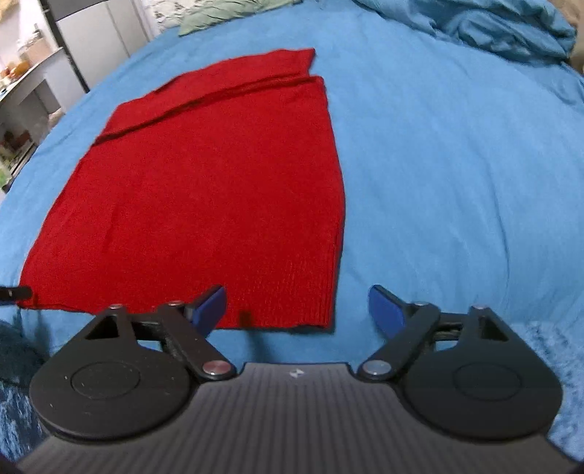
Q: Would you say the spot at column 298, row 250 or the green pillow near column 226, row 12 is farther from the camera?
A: the green pillow near column 226, row 12
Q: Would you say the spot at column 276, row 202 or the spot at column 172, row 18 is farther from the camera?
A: the spot at column 172, row 18
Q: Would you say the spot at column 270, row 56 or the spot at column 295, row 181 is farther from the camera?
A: the spot at column 270, row 56
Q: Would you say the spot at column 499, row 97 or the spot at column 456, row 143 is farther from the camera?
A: the spot at column 499, row 97
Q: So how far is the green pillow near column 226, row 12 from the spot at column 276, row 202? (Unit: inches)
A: approximately 52.1 inches
